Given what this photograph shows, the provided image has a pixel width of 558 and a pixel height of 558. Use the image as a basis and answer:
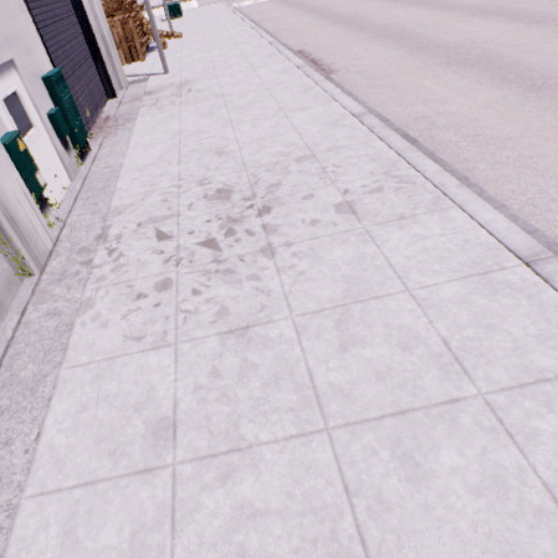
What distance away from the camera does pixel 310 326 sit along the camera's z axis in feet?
13.6

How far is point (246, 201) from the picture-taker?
6182mm

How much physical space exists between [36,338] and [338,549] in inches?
157

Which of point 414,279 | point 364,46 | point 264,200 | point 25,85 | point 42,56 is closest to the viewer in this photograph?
point 414,279

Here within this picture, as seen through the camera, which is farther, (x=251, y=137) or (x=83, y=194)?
(x=251, y=137)

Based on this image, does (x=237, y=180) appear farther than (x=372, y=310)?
Yes

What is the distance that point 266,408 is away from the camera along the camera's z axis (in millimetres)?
3524

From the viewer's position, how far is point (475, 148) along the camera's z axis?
6997 mm

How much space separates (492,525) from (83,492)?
2887 millimetres

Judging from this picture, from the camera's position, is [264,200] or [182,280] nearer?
[182,280]

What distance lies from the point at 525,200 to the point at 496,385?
3.37 meters

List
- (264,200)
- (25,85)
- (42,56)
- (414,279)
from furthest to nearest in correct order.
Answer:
1. (42,56)
2. (25,85)
3. (264,200)
4. (414,279)

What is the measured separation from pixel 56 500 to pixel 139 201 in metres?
4.76

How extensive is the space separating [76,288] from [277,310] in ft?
9.73

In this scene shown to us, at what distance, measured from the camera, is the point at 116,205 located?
22.0ft

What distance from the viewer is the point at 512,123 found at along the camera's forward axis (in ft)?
24.6

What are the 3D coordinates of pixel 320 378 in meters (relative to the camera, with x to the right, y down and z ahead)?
(0.34, 0.86, 3.68)

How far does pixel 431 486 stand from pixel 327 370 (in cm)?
114

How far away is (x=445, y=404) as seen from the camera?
133 inches

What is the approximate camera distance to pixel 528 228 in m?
5.15

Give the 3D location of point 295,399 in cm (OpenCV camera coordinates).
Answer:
(12, 102, 356)

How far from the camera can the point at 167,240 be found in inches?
223

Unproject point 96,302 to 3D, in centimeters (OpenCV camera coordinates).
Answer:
(-230, 28, 483)
